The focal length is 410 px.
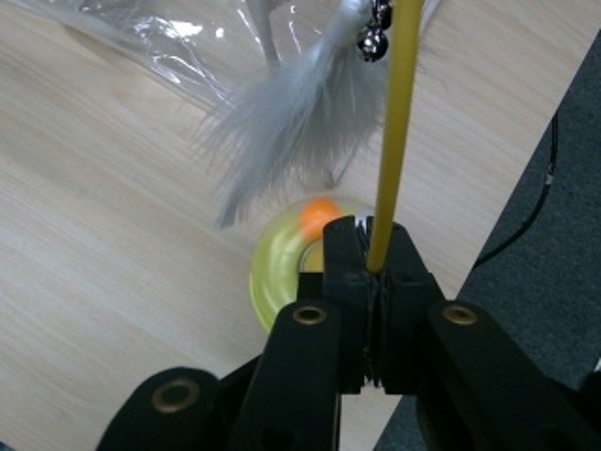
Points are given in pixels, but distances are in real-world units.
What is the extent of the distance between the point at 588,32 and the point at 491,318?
0.391m

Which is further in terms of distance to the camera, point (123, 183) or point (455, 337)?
point (123, 183)

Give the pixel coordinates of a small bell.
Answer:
[372,44]

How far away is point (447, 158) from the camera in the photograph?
0.319 m

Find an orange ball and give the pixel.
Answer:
(320, 215)

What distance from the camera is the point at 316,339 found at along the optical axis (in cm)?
6.8

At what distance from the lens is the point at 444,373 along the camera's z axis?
0.206 feet

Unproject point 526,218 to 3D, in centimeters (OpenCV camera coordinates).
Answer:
(55.6, -1.6, 96.8)

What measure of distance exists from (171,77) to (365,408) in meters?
0.290

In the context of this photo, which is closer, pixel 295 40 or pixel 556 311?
pixel 295 40

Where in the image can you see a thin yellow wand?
[393,121]

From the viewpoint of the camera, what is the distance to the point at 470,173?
0.318 meters

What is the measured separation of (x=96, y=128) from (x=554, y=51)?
0.380 metres

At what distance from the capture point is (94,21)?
12.77 inches

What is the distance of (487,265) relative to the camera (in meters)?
0.956

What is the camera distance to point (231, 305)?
0.302 metres

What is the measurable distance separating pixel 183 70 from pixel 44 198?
141 mm

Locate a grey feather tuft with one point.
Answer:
[290,128]

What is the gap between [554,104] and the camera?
32.8 centimetres

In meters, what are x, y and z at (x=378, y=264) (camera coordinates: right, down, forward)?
(0.017, 0.009, 0.090)

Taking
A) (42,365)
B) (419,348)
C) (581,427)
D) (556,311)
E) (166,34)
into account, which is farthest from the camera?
(556,311)
